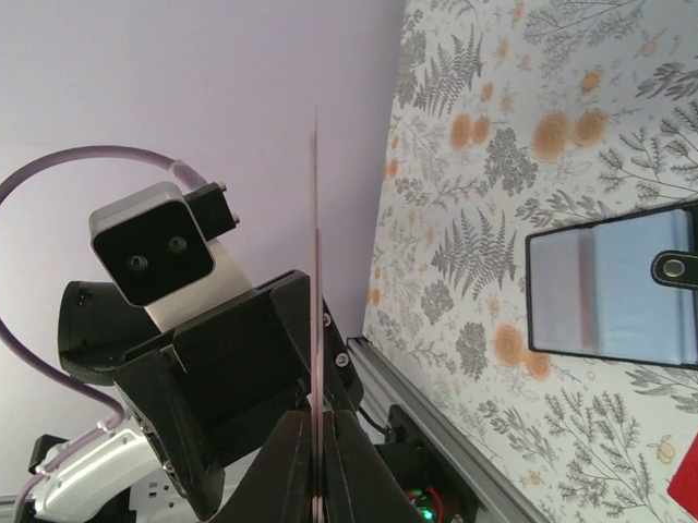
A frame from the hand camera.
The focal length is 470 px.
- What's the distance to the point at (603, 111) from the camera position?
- approx. 37.3 centimetres
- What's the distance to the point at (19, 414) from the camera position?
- approx. 68.9 centimetres
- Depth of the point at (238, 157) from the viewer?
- approx. 71.0 centimetres
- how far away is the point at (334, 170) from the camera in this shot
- approx. 76.5 centimetres
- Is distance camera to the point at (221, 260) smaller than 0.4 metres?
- yes
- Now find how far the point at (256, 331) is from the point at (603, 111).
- approx. 32.1 centimetres
